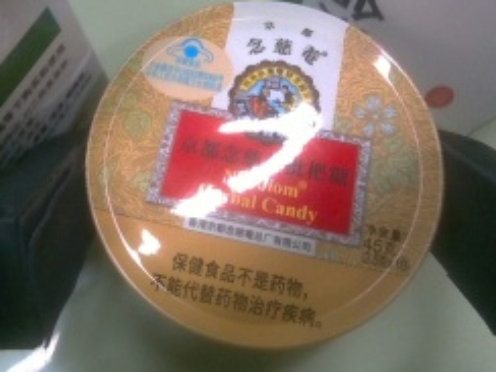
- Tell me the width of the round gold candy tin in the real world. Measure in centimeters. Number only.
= 6.0
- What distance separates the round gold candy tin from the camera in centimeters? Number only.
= 7.4
